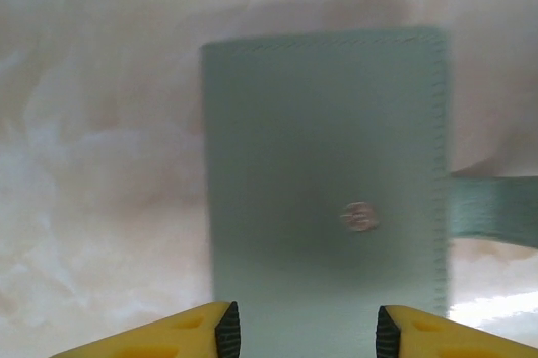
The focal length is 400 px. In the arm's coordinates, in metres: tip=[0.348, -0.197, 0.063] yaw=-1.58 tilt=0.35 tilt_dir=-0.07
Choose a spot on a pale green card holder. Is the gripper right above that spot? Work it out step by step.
Pale green card holder: pixel (337, 205)
Where the gripper would land: (306, 285)
Error right in the image ≈ 0.009 m
Error up in the image ≈ 0.024 m
Image right, in the arm's axes = (cos(yaw), sin(yaw)) = (cos(-1.58), sin(-1.58)) = (-0.009, -1.000)
Image up, in the arm's axes = (-sin(yaw), cos(yaw)) = (1.000, -0.009)
Move = error right × image right + error up × image up = 0.009 × (-0.009, -1.000) + 0.024 × (1.000, -0.009) = (0.024, -0.009) m
Target = tip + move = (0.348, -0.197) + (0.024, -0.009) = (0.372, -0.206) m
Length of the move = √(0.024² + (-0.009)²) = 0.026 m
Lined up (within 0.02 m)? 0.026 ≥ 0.02, so no
